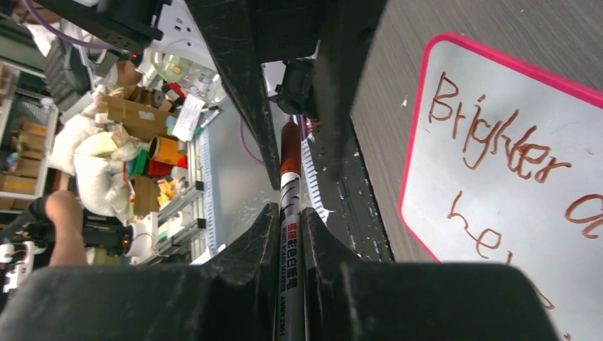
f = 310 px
How far is the spot at pixel (79,160) located from the spot at pixel (546,135)?
A. 367.9 cm
B. 786.9 cm
A. 367.9 cm
Estimate how far the spot at pixel (35,101) lies from the spot at pixel (165,31) in the physical scene.
A. 246.1 cm
B. 434.5 cm
B. 434.5 cm
Does the camera see the spot at pixel (35,101) from a shorter distance than the spot at pixel (402,91)?
A. No
B. Yes
A. No
Range to the spot at pixel (165,31)?
A. 20.8 cm
B. 39.4 cm
B. 39.4 cm
the depth at the spot at pixel (461,192)?
A. 19.1 cm
B. 30.4 cm
B. 30.4 cm
